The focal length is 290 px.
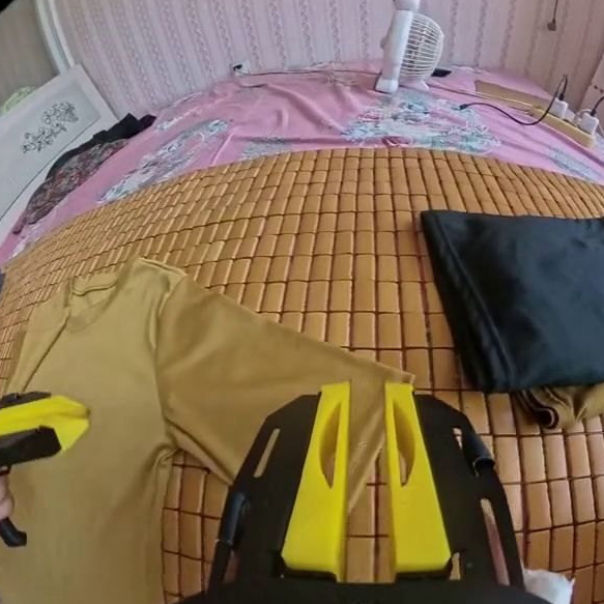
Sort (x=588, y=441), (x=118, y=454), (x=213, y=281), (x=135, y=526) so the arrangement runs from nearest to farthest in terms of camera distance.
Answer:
(x=588, y=441), (x=135, y=526), (x=118, y=454), (x=213, y=281)

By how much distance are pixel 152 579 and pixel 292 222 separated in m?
0.46

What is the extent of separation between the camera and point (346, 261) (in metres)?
0.35

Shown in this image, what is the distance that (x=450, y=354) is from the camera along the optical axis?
0.25m

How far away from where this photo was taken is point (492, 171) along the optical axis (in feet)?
1.38

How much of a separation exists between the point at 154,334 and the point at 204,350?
93 millimetres

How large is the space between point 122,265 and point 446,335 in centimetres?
51.4

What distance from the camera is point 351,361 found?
26.8cm

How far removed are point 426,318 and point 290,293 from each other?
0.15m

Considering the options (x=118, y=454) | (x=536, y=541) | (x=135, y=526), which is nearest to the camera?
(x=536, y=541)

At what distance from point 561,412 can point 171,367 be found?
396 millimetres

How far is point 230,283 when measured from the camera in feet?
1.21

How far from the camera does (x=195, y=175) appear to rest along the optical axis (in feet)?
1.96

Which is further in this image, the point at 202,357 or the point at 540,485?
the point at 202,357

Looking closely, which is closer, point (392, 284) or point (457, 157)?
point (392, 284)

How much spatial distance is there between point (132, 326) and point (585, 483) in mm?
560

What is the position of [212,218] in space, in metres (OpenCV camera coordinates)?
(-0.144, -0.137, 0.467)

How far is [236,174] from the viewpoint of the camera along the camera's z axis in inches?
21.57

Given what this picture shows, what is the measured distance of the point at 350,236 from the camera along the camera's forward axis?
37.1 cm

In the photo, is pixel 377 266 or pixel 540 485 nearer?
pixel 540 485

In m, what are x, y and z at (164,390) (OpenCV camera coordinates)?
(-0.159, 0.088, 0.304)

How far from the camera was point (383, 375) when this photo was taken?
9.89 inches

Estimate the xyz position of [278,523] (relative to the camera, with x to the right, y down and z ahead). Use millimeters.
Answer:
(-8, 52, 56)
